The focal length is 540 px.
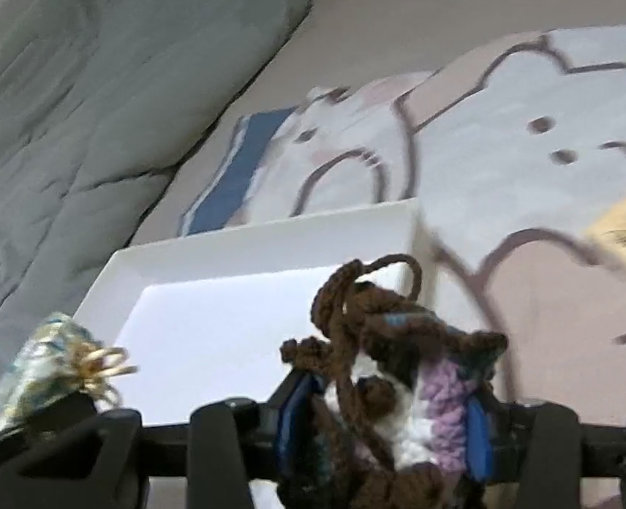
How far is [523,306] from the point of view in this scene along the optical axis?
309 mm

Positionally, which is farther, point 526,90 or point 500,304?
point 526,90

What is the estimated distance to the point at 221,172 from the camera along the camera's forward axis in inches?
25.37

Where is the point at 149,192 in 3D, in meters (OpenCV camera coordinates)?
(-0.213, -0.078, 0.683)

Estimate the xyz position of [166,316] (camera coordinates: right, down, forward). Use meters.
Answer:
(-0.135, 0.056, 0.485)

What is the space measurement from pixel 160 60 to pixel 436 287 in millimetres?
645

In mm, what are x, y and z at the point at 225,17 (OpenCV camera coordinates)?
(-159, -400, 864)

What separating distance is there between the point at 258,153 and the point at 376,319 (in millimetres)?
514

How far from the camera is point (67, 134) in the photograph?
26.24 inches

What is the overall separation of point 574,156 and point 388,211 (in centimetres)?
14.8

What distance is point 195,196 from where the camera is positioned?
64.5 centimetres

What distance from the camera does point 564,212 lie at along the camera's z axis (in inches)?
13.28

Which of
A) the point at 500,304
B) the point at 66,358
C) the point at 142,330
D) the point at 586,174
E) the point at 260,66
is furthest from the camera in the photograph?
the point at 260,66

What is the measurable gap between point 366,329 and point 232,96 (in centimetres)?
73.4

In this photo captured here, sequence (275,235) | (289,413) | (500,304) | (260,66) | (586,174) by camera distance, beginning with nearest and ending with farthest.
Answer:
(289,413) → (500,304) → (586,174) → (275,235) → (260,66)

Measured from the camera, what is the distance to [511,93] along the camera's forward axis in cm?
45.4

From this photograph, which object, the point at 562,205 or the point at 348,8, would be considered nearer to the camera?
the point at 562,205

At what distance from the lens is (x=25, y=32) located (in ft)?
2.810

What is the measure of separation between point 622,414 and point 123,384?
38.6cm

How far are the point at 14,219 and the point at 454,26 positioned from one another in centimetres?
58.5

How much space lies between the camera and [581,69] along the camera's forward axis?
0.431 meters

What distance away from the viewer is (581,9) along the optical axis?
51.8 cm

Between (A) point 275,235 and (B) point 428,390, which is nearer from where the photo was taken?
(B) point 428,390
